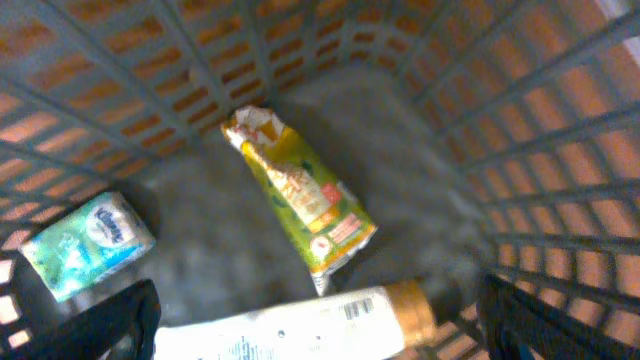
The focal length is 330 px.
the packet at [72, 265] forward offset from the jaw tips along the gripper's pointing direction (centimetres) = 11.6
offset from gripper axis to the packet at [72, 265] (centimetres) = left: 18.4, then down: 8.9
